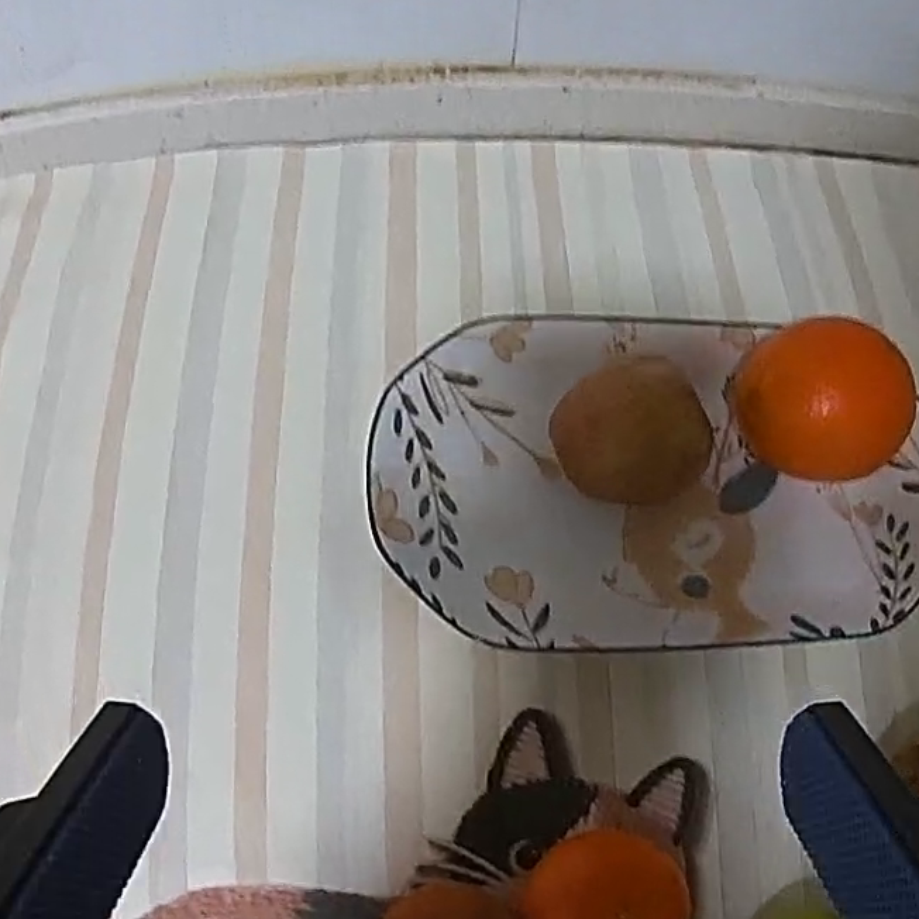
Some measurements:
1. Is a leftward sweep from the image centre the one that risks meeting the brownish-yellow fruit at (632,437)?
No.
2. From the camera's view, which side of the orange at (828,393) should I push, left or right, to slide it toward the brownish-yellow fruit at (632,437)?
Right.
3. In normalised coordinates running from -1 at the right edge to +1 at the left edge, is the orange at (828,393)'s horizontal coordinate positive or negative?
Negative.
